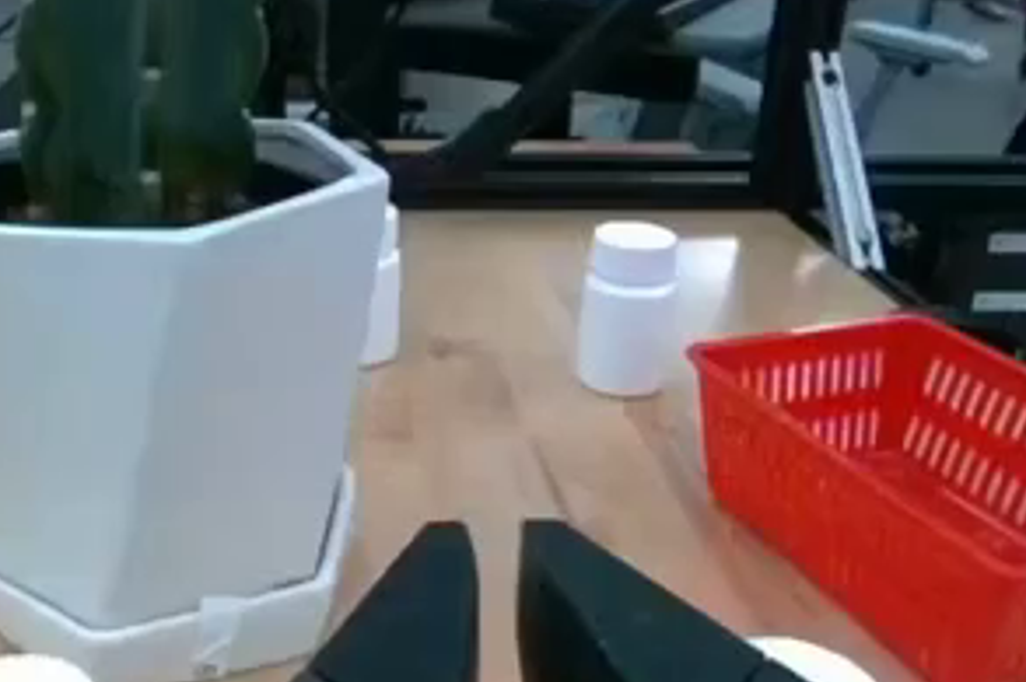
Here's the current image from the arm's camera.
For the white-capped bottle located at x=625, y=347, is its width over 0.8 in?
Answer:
Yes
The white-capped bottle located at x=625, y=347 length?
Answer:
About 3.0 in
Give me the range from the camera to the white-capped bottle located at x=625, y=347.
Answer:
About 19.6 in
